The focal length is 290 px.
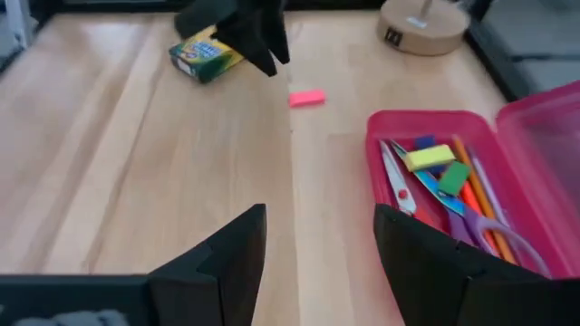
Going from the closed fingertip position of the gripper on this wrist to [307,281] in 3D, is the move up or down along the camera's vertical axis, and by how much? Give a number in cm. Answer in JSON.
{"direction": "down", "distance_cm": 8.5}

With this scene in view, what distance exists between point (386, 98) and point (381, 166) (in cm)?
12.5

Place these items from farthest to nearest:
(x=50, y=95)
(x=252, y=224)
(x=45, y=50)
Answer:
(x=45, y=50) > (x=50, y=95) > (x=252, y=224)

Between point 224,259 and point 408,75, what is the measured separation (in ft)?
1.45

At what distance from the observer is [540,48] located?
1.91 metres

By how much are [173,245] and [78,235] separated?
97mm

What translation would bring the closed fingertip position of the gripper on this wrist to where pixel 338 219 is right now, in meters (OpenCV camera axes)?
(0.038, 0.036, 0.189)

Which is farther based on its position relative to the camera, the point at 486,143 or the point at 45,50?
the point at 45,50

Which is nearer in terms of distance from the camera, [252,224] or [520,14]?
[252,224]

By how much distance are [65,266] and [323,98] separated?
1.107ft

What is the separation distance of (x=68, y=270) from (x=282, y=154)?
0.24 metres

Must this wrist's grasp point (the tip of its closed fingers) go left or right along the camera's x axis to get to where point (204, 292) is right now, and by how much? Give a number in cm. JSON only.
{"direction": "left", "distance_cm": 2.6}

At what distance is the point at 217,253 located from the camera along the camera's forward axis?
0.222 feet

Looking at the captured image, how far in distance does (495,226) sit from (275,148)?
0.24 meters

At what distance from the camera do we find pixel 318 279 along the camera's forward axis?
0.865 feet

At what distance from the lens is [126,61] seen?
1.481 ft

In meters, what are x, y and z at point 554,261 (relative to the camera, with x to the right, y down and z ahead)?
(0.221, 0.080, 0.244)

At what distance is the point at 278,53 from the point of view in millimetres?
355

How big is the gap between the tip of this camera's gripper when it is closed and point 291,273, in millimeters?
177

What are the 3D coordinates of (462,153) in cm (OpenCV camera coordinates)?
(19.5, -1.4, 33.1)

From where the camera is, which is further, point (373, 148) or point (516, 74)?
point (516, 74)

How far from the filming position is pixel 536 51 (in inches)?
74.13

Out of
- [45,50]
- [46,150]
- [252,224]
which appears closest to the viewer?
[252,224]

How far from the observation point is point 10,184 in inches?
12.59

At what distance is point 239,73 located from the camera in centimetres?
43.4

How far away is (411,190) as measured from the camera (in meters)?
0.31

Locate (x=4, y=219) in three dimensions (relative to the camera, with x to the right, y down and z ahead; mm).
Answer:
(-290, 55, 295)
